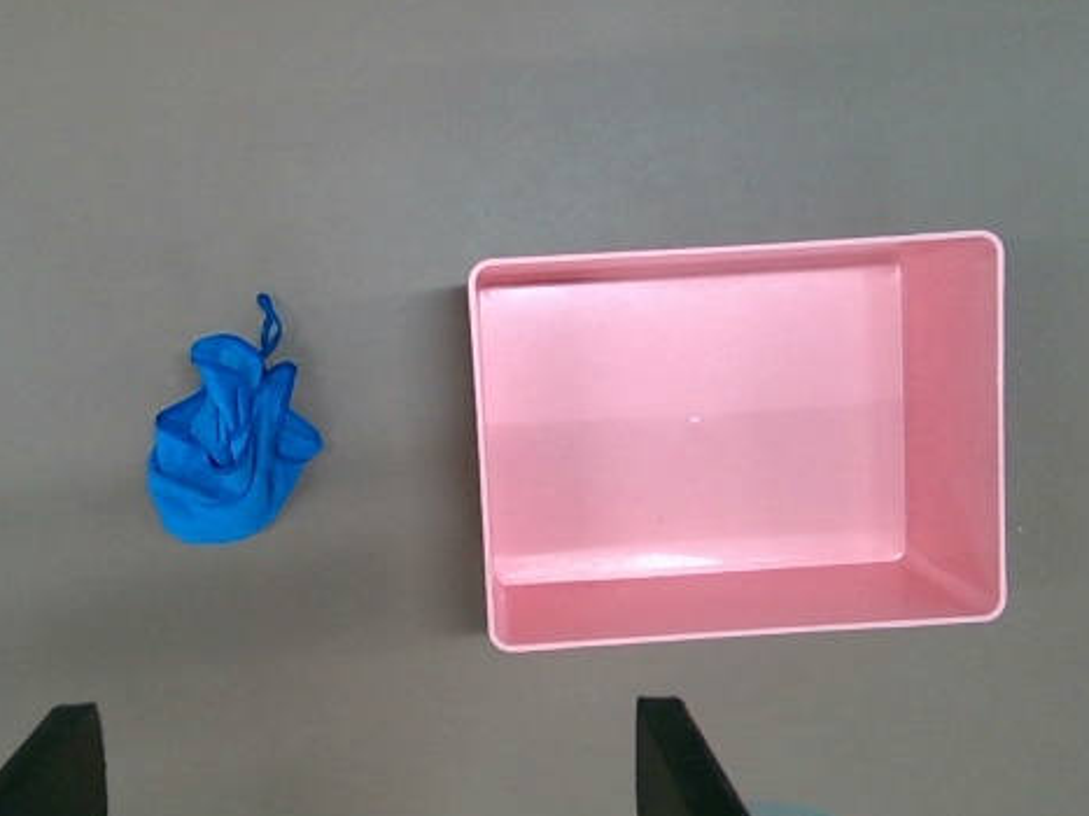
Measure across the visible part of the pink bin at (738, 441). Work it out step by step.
True span ≈ 33.2 cm
Edge pixels: (481, 456), (1000, 426)
Apparent span = √((1000 − 481)² + (456 − 426)²) = 520 px
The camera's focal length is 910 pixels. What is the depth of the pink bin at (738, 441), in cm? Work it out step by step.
Depth = focal length × true span / apparent span = 910 × 33.2 / 520 = 58.1 cm
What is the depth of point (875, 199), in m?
0.625
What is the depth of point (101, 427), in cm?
64.5
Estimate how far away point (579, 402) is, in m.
0.639
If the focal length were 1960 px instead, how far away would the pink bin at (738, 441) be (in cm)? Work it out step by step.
Depth = focal length × true span / apparent span = 1960 × 33.2 / 520 = 125.1 cm
